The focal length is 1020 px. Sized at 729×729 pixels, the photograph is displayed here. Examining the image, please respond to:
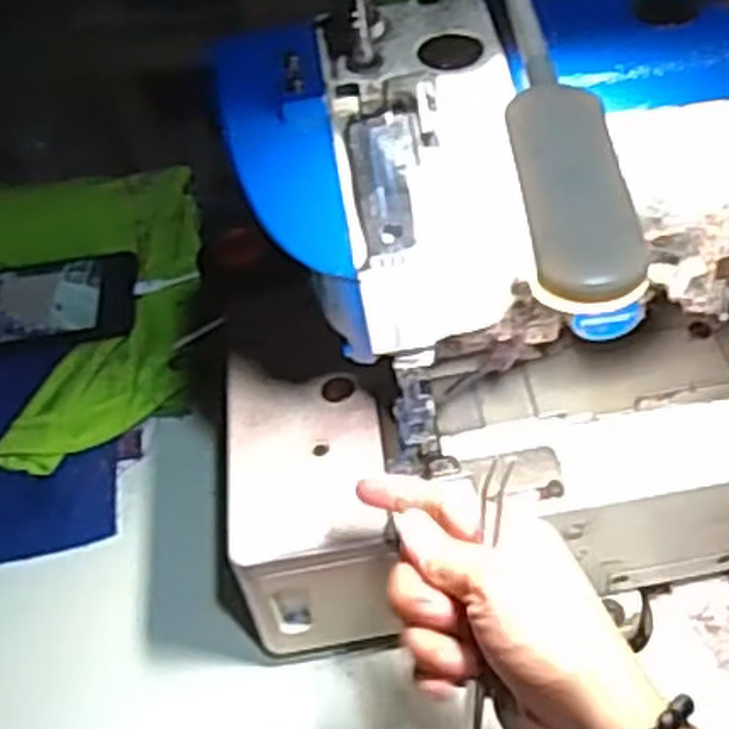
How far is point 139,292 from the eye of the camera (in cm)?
70.5

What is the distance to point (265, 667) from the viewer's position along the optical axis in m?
0.555

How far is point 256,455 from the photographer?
20.55 inches

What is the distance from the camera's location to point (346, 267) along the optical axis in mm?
384

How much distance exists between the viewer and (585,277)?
11.07 inches

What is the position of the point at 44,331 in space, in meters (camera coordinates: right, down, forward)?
(-0.206, -0.022, 0.683)

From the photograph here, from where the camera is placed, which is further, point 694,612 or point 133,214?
point 133,214

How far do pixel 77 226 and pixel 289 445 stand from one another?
318mm

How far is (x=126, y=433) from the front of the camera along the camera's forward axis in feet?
2.171

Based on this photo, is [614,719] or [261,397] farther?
[261,397]

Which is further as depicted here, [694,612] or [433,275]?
[694,612]

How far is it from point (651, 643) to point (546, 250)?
32.4 cm

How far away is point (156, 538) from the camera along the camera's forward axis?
0.618 metres

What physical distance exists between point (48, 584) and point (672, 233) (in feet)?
1.363

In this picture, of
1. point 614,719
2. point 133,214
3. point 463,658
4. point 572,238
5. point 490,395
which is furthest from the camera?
point 133,214

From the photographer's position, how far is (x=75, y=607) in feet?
1.953

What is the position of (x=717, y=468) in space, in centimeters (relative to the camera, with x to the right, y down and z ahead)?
(17.0, 5.0, 48.0)

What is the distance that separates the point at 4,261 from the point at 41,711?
32.0 centimetres

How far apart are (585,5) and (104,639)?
0.418 metres

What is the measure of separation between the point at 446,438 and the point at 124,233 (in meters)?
0.357

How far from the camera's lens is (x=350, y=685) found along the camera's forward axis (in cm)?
54.2

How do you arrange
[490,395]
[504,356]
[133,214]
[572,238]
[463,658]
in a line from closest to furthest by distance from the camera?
1. [572,238]
2. [463,658]
3. [504,356]
4. [490,395]
5. [133,214]

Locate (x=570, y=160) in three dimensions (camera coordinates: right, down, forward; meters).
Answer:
(0.060, -0.059, 0.290)
